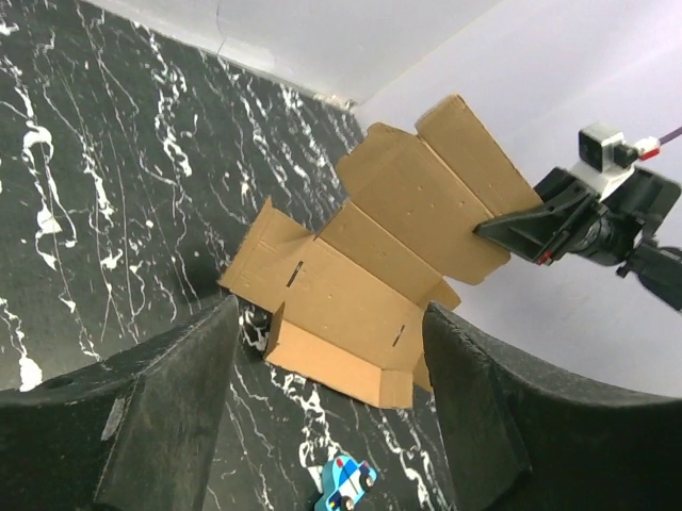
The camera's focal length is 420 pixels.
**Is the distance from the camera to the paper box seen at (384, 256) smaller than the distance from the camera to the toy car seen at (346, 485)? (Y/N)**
N

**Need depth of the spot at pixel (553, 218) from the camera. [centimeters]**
45.4

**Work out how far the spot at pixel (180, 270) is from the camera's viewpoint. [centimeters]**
36.1

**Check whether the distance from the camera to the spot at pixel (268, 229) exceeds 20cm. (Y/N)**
Y

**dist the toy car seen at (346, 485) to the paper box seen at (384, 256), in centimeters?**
22.4

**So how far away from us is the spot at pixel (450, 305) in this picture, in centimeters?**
51.7

